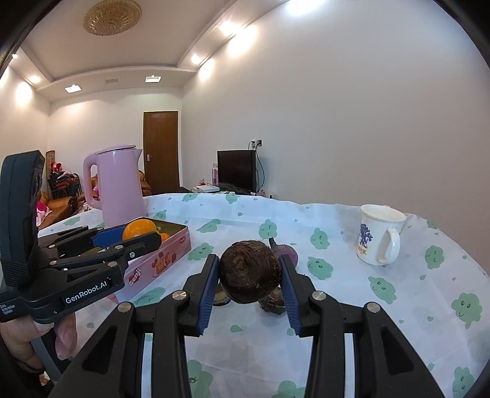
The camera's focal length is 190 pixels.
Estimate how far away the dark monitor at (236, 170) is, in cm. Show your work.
Actual size ≈ 42.8 cm
Edges: (236, 150), (237, 187)
Size in the image = √((237 - 236)² + (187 - 150)²) = 37 px
Depth = focal length · actual size / size in the image = 190 · 42.8 / 37 = 219.8 cm
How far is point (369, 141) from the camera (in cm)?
100.1
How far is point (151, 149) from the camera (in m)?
3.802
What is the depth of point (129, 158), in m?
0.413
